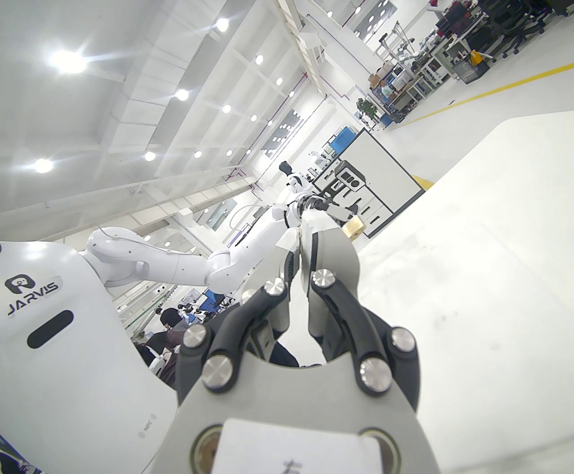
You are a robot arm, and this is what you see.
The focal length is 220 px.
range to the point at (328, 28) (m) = 3.98
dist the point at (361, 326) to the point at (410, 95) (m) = 6.18
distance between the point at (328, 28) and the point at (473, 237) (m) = 5.29
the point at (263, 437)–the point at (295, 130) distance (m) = 6.13
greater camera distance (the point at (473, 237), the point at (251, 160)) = point at (251, 160)
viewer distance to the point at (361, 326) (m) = 0.07
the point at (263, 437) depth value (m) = 0.04
